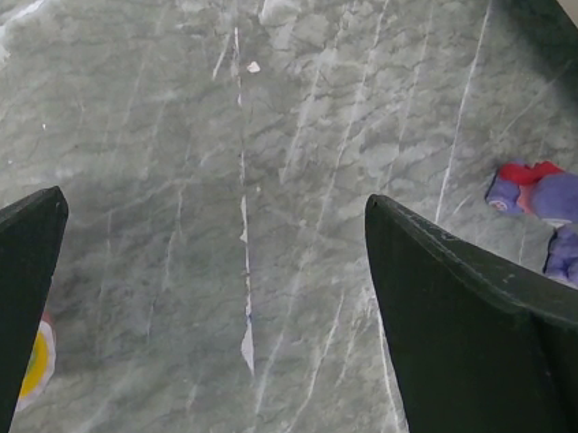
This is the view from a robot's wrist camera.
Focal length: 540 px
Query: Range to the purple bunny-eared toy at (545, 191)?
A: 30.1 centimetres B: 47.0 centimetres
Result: A
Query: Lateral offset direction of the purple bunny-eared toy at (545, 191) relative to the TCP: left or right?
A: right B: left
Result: A
